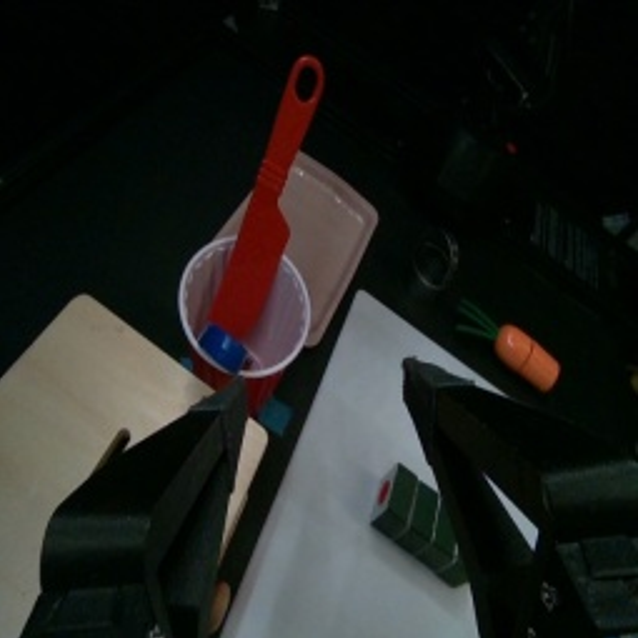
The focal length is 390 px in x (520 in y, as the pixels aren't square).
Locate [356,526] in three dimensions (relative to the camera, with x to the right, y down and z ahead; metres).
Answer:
(0.034, 0.140, 0.350)

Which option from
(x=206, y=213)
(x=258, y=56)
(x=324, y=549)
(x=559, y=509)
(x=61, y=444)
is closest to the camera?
(x=559, y=509)

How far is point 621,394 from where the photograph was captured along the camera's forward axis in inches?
20.81

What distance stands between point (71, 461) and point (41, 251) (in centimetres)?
23.1

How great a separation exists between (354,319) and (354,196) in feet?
0.479

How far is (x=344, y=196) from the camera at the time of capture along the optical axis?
52.8 cm

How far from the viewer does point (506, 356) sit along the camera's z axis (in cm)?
47.0

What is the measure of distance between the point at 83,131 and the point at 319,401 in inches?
13.72

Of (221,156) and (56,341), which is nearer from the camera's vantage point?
(56,341)

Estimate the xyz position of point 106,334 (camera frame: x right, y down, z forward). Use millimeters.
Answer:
(-139, 7, 255)

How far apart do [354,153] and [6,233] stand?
42.6 cm

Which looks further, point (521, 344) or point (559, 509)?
point (521, 344)

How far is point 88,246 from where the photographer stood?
1.288 ft

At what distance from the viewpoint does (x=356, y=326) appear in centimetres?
44.6

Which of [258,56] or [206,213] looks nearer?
[206,213]

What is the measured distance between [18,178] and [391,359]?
412mm

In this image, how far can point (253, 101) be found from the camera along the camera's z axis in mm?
565

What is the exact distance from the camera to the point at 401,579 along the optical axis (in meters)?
0.342

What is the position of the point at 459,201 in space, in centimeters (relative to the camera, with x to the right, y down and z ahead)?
(19.8, -12.5, 55.4)

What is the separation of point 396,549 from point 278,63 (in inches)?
21.02

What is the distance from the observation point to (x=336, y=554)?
33.6 cm

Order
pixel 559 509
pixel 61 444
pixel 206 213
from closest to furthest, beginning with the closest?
pixel 559 509
pixel 61 444
pixel 206 213

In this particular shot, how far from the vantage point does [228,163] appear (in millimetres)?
498
